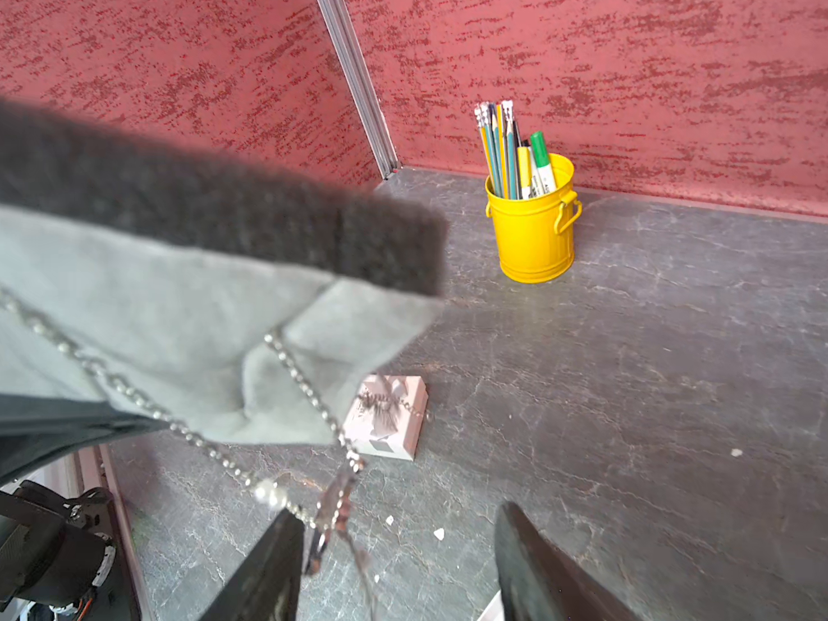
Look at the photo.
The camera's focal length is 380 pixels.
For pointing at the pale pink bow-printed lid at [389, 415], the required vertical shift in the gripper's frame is down.
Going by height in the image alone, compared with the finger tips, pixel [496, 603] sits lower.
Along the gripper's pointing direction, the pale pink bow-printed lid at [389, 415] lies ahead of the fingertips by 23.3 cm.
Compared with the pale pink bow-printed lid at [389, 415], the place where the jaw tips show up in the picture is lower.
